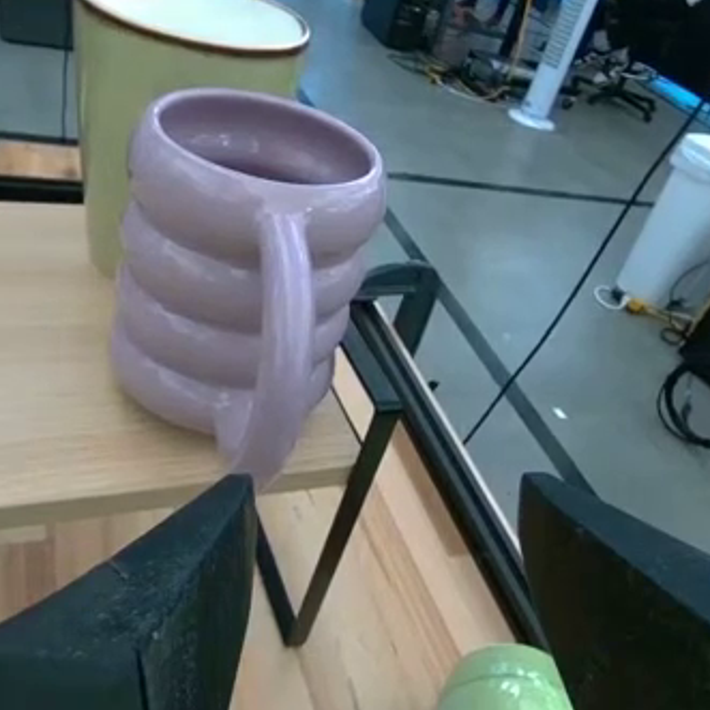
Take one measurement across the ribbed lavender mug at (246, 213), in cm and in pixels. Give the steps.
Physical size ≈ 12.5 cm
Edge pixels: (180, 424), (282, 99)
Size in pixels = √((282 − 180)² + (424 − 99)²) = 341 px
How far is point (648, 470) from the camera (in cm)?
205.5
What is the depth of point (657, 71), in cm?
473.7
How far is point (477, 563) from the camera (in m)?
0.438
